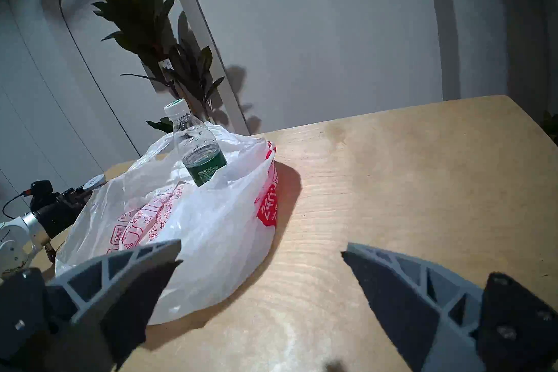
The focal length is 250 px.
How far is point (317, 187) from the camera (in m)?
0.38
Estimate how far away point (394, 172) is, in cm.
34.3
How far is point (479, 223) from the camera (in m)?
0.23
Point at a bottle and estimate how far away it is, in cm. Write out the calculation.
Position in the image: (199, 151)
Opposite edges: (176, 149), (209, 131)
Size in pixels = √((209 − 176)² + (149 − 131)²) = 38 px
True size ≈ 5.3 cm
Depth = focal length × true size ÷ size in pixels = 250 × 5.3 ÷ 38 = 34.9 cm
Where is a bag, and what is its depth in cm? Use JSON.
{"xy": [222, 221], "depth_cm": 27.9}
